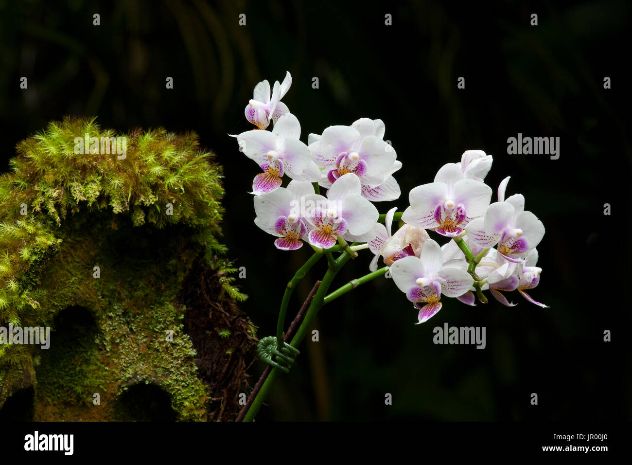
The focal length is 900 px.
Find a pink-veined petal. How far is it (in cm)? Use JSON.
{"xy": [427, 203], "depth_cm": 50.6}
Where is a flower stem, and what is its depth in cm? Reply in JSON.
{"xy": [299, 334], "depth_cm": 54.7}
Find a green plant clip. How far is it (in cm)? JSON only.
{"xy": [277, 353], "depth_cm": 54.9}
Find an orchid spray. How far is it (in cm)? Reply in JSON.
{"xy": [362, 226], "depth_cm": 50.8}
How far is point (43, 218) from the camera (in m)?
0.566
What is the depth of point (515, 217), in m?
0.505
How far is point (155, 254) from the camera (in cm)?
58.0
